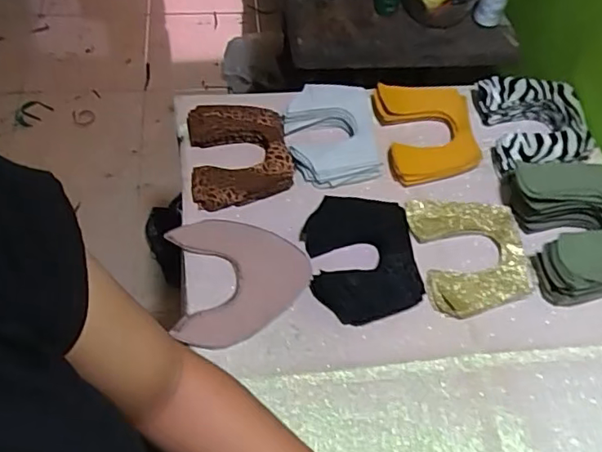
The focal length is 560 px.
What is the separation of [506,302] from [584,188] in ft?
0.568

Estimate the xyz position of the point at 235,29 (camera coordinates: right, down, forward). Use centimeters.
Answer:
(-26.9, -81.1, 227.1)

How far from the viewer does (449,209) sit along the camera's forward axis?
74.9 centimetres

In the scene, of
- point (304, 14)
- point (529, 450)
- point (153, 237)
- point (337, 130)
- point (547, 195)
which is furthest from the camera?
point (153, 237)

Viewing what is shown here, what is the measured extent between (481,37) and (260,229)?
0.575m

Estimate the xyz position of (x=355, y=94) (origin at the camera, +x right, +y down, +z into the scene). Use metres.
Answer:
(0.080, -0.193, 0.822)

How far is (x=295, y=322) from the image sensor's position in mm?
657

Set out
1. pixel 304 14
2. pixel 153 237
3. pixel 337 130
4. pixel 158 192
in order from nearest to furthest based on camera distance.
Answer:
pixel 337 130, pixel 304 14, pixel 153 237, pixel 158 192

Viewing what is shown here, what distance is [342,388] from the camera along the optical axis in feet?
2.036

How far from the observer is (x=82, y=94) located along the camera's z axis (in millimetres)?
1845

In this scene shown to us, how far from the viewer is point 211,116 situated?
787mm

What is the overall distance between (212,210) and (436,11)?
0.562 m

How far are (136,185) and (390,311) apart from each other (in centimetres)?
118.5

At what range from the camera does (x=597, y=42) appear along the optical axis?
2.833 feet

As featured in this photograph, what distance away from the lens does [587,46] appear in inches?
34.68

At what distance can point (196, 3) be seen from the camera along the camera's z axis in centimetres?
229.1

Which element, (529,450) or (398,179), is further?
(398,179)

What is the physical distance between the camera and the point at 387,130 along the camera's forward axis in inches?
33.09

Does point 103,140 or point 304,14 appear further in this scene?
point 103,140

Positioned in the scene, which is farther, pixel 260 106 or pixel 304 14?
pixel 304 14

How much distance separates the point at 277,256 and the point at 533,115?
44.6cm

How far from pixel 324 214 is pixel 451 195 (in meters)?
0.193

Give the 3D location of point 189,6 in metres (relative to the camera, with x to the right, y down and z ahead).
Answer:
(-0.465, -0.913, 2.279)
